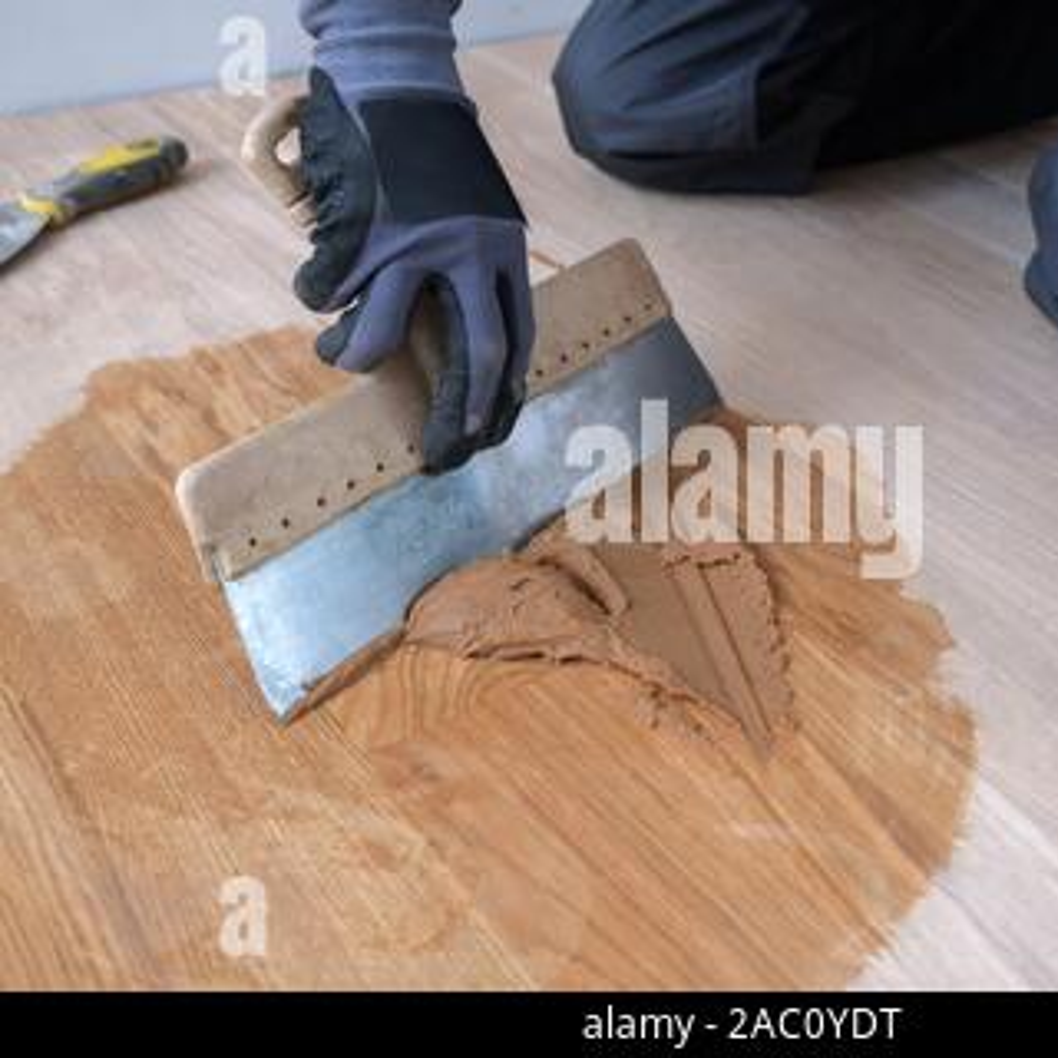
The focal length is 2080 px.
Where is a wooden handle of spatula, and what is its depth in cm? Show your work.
Position in the image: (388, 421)
Edges: (196, 533), (652, 276)
Size in the image = sqrt((652 - 196)^2 + (533 - 276)^2) = 523 px
Actual size: about 33.7 cm
Distance = focal length * actual size / size in the image = 2080 * 33.7 / 523 = 134.0 cm
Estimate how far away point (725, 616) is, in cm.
140.2
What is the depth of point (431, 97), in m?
1.382
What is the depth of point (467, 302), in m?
1.335
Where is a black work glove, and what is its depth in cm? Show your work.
Position in the image: (414, 246)
Edges: (322, 71), (487, 444)
Size in the image = sqrt((487 - 322)^2 + (444 - 71)^2) = 408 px
Actual size: about 26.3 cm
Distance = focal length * actual size / size in the image = 2080 * 26.3 / 408 = 134.1 cm
